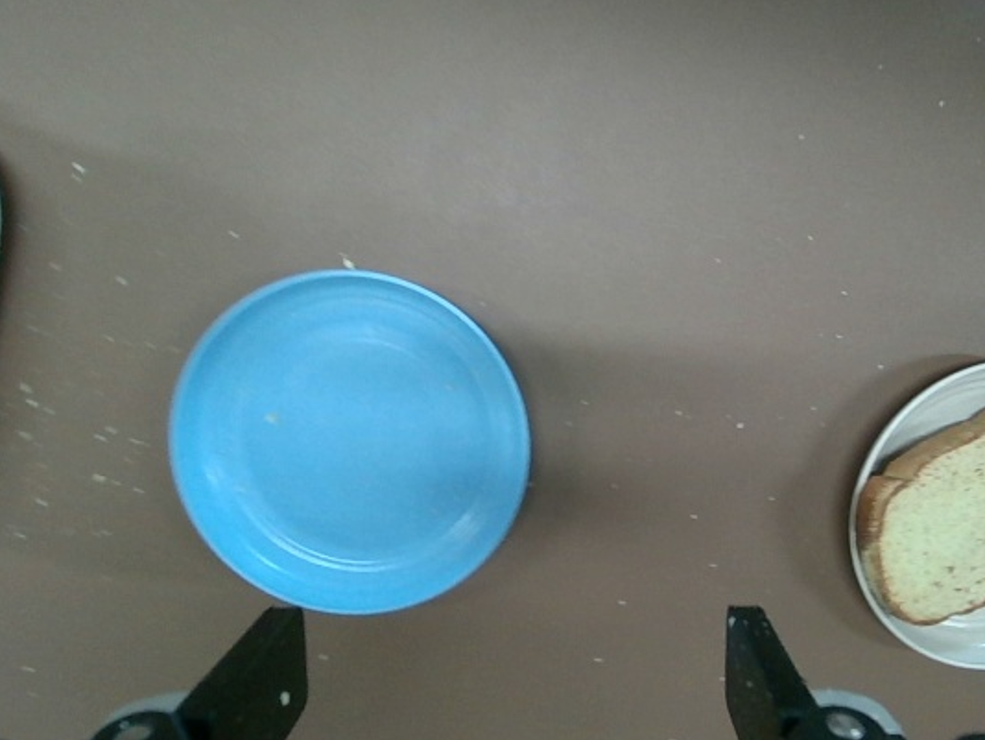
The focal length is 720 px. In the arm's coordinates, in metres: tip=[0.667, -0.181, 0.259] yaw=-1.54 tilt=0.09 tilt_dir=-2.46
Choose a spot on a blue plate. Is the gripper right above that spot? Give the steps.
Blue plate: at (349, 425)
Where the gripper would land: (521, 396)
Offset right in the image ≈ -0.101 m
Offset up in the image ≈ -0.018 m
Image right, in the arm's axes = (cos(yaw), sin(yaw)) = (cos(-1.54), sin(-1.54)) = (0.031, -1.000)
Image up, in the arm's axes = (-sin(yaw), cos(yaw)) = (1.000, 0.031)
Move = offset right × image right + offset up × image up = -0.101 × (0.031, -1.000) + (-0.018) × (1.000, 0.031) = (-0.021, 0.100) m
Goal = tip + move = (0.667, -0.181) + (-0.021, 0.100) = (0.646, -0.081) m
Distance to move = √((-0.021)² + 0.100²) = 0.102 m
Lined up (within 0.02 m)? 0.102 ≥ 0.02, so no
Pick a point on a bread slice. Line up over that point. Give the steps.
Bread slice: at (965, 517)
Where the gripper would land: (521, 396)
Offset right in the image ≈ 0.263 m
Offset up in the image ≈ -0.083 m
Image right, in the arm's axes = (cos(yaw), sin(yaw)) = (cos(-1.54), sin(-1.54)) = (0.031, -1.000)
Image up, in the arm's axes = (-sin(yaw), cos(yaw)) = (1.000, 0.031)
Move = offset right × image right + offset up × image up = 0.263 × (0.031, -1.000) + (-0.083) × (1.000, 0.031) = (-0.075, -0.266) m
Goal = tip + move = (0.667, -0.181) + (-0.075, -0.266) = (0.592, -0.447) m
Distance to move = √((-0.075)² + (-0.266)²) = 0.276 m
Lined up to begin with (within 0.02 m)? 0.276 ≥ 0.02, so no
